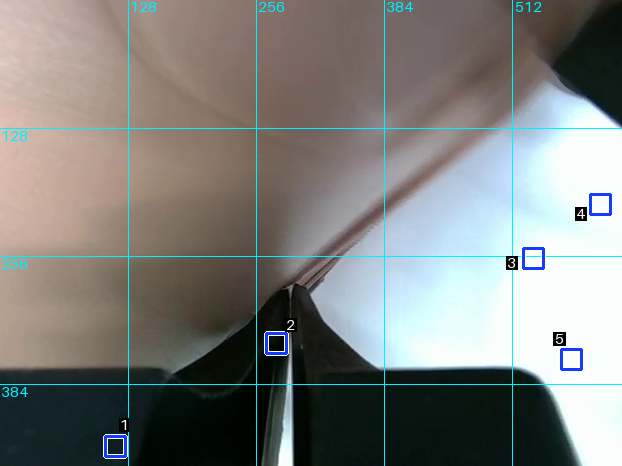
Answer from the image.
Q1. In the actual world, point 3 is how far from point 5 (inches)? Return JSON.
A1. {"result_in": 2.6}

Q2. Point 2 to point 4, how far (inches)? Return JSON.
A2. {"result_in": 7.8}

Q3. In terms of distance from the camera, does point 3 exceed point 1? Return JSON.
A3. {"result": true}

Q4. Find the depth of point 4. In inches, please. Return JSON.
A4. {"result_in": 8.1}

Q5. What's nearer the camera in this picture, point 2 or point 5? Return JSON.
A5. {"result": "point 2"}

